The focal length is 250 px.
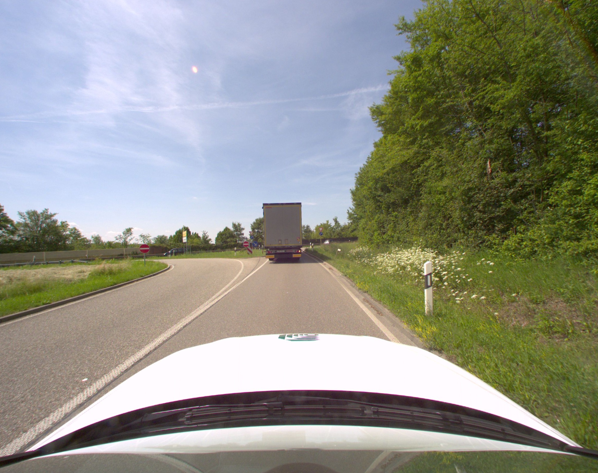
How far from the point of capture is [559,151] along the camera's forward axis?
5.65 metres

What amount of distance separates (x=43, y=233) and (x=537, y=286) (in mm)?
61570

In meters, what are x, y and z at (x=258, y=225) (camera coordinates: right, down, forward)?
(-11.57, -3.13, 69.23)

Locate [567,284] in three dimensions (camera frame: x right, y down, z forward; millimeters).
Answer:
(4927, 869, 4595)

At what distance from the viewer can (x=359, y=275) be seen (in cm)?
949

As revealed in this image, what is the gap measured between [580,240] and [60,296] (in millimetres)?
12215

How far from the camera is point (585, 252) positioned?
16.4 ft

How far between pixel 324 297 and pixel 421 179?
8965 millimetres

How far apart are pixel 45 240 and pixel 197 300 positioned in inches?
2079

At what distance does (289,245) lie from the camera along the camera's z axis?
635 inches

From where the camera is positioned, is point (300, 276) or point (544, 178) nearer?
point (544, 178)

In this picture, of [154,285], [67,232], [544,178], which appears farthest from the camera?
[67,232]

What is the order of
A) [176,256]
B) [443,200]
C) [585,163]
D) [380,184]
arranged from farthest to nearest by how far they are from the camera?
[176,256], [380,184], [443,200], [585,163]

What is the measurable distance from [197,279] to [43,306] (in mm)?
4877

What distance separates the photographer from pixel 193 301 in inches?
255

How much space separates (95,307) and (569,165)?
11628 millimetres

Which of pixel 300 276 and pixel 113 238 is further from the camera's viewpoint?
pixel 113 238

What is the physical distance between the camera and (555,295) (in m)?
4.54

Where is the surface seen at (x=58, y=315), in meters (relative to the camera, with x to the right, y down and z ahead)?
(-5.48, 1.78, 5.48)

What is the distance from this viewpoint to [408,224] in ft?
47.0

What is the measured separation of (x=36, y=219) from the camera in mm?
41601

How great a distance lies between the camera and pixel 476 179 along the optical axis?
7.92 metres

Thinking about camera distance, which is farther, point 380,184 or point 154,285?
point 380,184
